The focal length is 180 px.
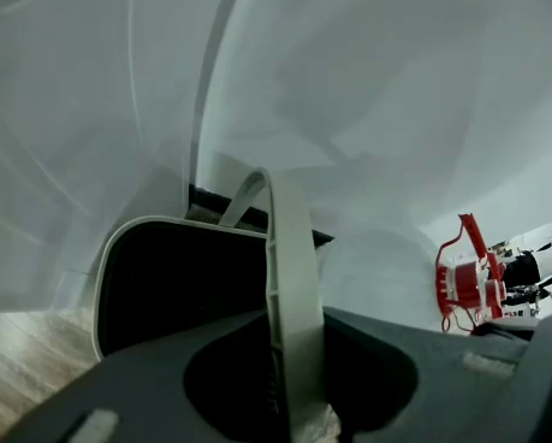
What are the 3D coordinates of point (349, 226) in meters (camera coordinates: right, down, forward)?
(0.208, 0.016, 0.489)

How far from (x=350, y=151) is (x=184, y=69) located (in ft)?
0.811

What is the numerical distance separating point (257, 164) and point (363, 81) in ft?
0.737

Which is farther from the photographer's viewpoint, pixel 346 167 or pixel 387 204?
pixel 387 204

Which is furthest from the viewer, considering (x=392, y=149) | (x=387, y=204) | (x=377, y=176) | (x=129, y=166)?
(x=387, y=204)

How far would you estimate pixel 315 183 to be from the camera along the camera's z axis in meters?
0.355

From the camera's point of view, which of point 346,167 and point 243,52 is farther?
point 346,167

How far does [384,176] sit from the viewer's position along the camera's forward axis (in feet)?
0.961

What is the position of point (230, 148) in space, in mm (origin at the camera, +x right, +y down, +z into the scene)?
(-83, -130, 308)

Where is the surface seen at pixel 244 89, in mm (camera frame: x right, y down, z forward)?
(-44, -172, 205)

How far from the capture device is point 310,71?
0.171 meters

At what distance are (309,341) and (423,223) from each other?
49.2 cm

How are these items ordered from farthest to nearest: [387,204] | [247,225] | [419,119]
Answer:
[247,225], [387,204], [419,119]

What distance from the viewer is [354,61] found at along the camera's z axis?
0.148m

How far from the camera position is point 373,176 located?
0.300 metres

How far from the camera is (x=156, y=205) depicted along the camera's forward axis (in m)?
0.267

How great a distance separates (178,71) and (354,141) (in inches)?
9.48

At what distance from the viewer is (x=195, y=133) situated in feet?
0.910

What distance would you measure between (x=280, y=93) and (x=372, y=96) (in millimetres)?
116

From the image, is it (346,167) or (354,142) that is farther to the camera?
(346,167)

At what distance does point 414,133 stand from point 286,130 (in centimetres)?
19.1

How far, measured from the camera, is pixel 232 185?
411mm

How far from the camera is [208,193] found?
44.8 cm
